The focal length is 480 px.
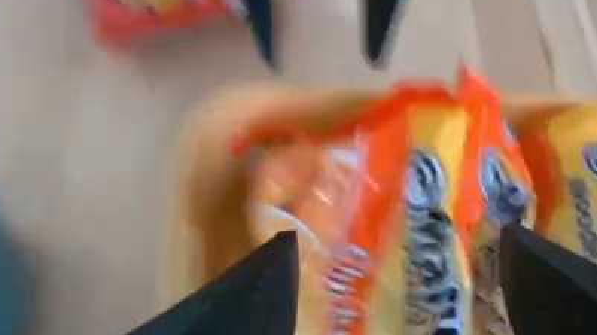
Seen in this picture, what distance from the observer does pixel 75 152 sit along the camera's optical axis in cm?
25.3

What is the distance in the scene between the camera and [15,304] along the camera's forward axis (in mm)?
198

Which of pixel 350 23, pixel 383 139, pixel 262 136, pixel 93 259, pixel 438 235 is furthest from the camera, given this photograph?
pixel 350 23

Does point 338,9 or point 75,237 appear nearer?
point 75,237

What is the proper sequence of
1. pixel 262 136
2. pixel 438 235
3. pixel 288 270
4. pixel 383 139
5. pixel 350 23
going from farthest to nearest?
1. pixel 350 23
2. pixel 262 136
3. pixel 383 139
4. pixel 438 235
5. pixel 288 270

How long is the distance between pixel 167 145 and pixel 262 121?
83mm

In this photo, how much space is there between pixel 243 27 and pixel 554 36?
8.38 inches

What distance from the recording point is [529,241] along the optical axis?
0.297 feet

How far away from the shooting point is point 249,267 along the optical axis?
0.284ft

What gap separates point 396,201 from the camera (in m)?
0.16

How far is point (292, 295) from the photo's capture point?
97 millimetres

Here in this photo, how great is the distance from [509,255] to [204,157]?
0.393 ft

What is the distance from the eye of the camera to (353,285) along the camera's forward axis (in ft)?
0.52

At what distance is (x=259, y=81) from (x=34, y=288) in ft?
0.49

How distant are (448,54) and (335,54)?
75 mm

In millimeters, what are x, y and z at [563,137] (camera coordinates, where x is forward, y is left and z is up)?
(192, -110, 12)

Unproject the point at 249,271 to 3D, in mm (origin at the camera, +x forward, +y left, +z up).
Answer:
(85, 8, -18)

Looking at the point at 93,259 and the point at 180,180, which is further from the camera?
the point at 93,259

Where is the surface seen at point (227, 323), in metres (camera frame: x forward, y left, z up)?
(0.067, 0.010, -0.021)

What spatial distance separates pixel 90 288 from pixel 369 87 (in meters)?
0.18

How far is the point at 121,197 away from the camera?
0.25 m

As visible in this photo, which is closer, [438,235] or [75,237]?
[438,235]

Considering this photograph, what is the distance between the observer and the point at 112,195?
24.6cm
